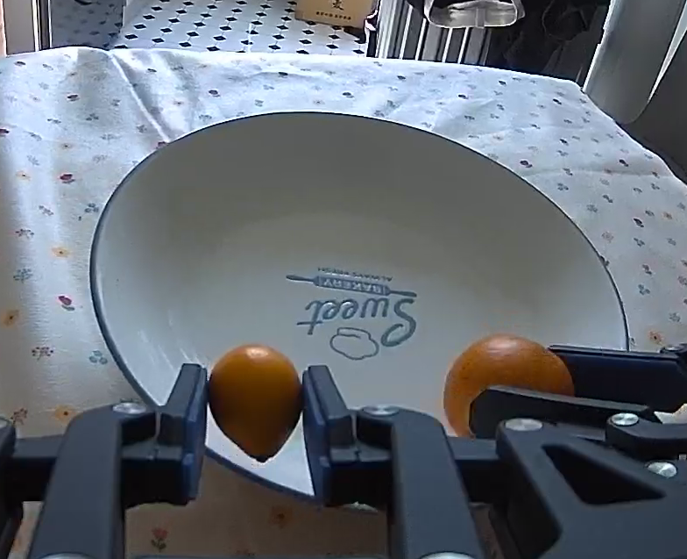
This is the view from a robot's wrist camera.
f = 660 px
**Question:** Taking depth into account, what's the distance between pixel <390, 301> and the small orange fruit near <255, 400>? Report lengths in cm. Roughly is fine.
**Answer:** 14 centimeters.

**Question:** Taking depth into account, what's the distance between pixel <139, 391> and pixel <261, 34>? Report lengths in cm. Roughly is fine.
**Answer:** 222 centimeters.

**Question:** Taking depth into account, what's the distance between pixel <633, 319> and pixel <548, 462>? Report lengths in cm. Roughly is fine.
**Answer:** 24 centimeters.

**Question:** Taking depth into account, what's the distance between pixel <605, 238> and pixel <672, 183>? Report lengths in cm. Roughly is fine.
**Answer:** 12 centimeters.

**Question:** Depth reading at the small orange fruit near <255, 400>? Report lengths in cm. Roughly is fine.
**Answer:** 14 centimeters.

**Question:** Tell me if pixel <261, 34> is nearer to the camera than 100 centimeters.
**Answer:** No.

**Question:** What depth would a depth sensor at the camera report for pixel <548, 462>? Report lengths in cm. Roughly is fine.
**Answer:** 9 centimeters.

